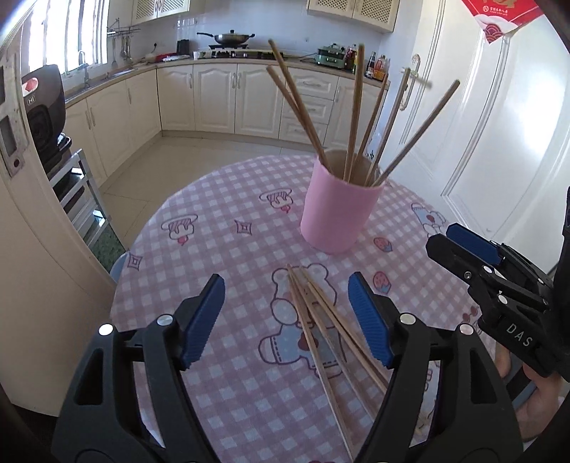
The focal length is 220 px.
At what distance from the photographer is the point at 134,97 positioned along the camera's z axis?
1.241 meters

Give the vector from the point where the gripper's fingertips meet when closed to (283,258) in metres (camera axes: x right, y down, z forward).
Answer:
(-0.004, 0.011, 0.131)

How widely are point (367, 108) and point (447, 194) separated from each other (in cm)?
135.2

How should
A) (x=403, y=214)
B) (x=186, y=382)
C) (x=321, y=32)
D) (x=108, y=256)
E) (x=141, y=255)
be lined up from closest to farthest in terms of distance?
(x=186, y=382) < (x=141, y=255) < (x=403, y=214) < (x=108, y=256) < (x=321, y=32)

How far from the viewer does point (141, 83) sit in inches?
49.71

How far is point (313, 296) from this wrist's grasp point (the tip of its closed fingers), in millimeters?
115

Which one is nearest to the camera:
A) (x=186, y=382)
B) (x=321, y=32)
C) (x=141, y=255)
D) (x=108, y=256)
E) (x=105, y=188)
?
(x=186, y=382)

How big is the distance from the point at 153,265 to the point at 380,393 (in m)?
0.288

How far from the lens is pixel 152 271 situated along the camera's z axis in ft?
0.718

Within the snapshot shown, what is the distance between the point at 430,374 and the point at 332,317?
0.484ft

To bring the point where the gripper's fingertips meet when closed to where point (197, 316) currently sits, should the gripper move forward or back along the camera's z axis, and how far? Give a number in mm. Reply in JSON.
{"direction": "back", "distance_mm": 52}

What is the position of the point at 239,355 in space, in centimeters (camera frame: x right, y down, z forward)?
(-4.4, 12.8, 17.4)

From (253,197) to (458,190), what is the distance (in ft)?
1.755

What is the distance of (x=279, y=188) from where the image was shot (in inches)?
13.84

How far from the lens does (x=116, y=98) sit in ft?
3.436

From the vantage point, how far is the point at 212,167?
61.65 inches

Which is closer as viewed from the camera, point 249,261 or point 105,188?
point 249,261

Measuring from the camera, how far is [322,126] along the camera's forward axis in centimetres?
172.8

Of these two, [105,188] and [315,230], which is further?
[105,188]

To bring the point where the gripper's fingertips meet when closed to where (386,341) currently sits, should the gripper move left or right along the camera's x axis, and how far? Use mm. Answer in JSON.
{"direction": "right", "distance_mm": 37}

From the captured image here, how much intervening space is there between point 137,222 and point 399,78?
203.4 cm

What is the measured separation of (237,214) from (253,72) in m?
1.626

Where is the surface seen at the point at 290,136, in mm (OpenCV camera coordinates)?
(27, -722, 1837)

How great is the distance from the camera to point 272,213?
0.312 m

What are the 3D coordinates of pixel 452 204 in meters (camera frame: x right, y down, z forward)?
(0.452, -0.040, 0.478)

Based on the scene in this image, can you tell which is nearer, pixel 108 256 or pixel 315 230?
pixel 315 230

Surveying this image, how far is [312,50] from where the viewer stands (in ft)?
5.406
